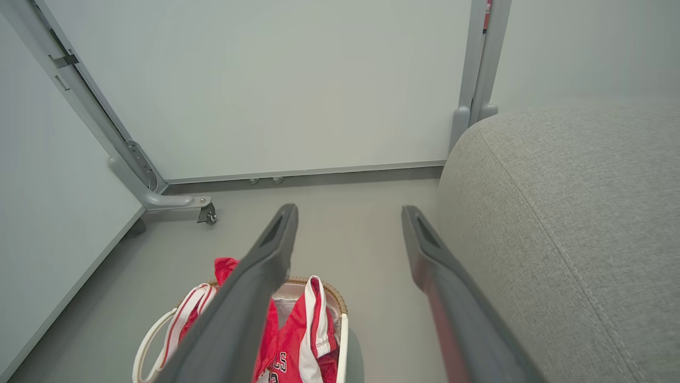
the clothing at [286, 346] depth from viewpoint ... 15.0 in.
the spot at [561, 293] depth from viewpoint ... 8.1 in.
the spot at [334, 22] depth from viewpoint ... 21.8 in.
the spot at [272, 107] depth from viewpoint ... 27.0 in.
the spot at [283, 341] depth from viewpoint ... 15.1 in.
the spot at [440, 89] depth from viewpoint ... 24.6 in.
